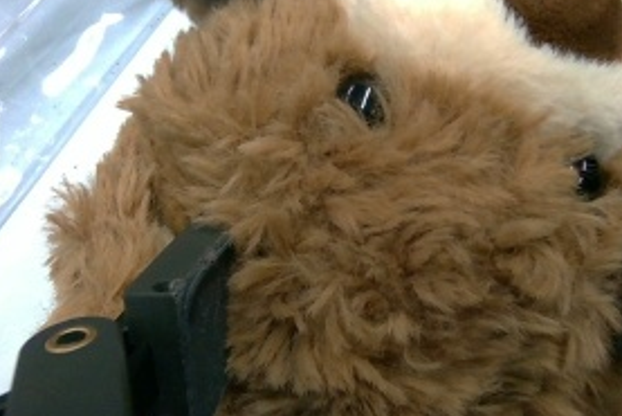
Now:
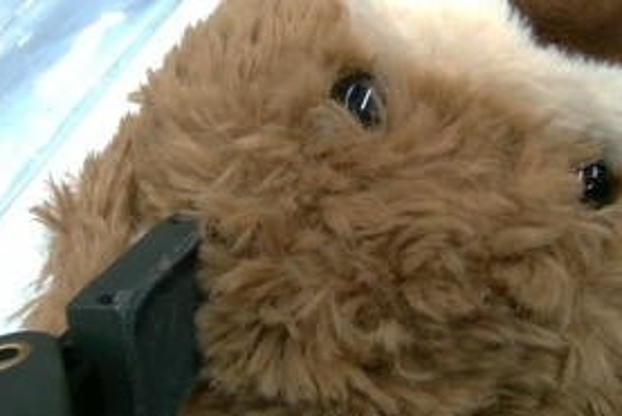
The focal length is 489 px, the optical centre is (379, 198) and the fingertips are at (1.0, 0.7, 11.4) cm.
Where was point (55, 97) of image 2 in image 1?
[58, 98]
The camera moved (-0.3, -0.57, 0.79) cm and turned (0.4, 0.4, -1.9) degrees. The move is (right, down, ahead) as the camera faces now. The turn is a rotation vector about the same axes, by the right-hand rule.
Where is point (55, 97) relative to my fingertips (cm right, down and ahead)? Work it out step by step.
Same point in image 1: (58, 98)
Lens distortion: small
Without the rotation = (58, 98) rotated by (-0.4, -0.4, 1.9) degrees = (57, 90)
Disparity in y = 90 - 97 = -7 px, too small to triangulate
Depth ≈ 25.5 cm
Right of the camera ≈ -17.1 cm
Down from the camera ≈ -5.3 cm
From the fingertips = (right, down, depth) - fingertips = (-17.1, -5.3, 25.5) - (1.0, 0.7, 11.4) = (-18.1, -6.0, 14.1) cm
Between the fingers? no
